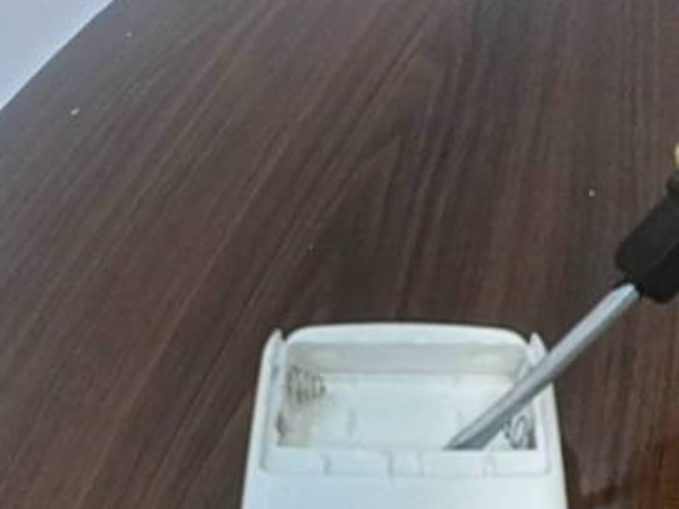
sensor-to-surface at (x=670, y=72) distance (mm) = 213
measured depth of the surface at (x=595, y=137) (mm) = 202
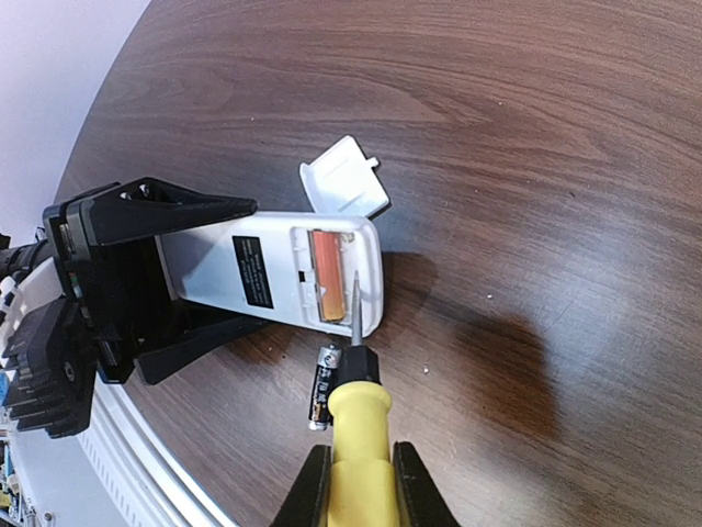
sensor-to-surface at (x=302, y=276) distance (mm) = 162
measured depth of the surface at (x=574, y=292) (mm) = 134
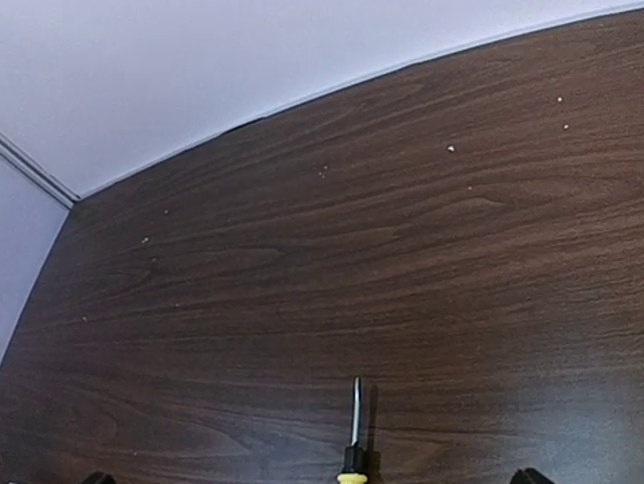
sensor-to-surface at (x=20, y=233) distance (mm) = 800
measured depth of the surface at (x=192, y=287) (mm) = 474
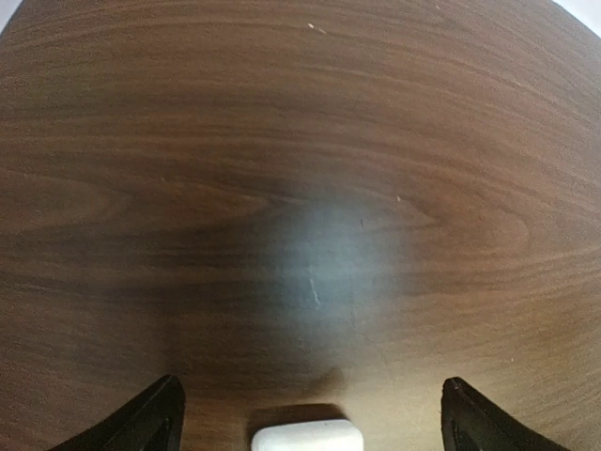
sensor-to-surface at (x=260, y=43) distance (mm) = 183
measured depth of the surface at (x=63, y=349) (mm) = 125
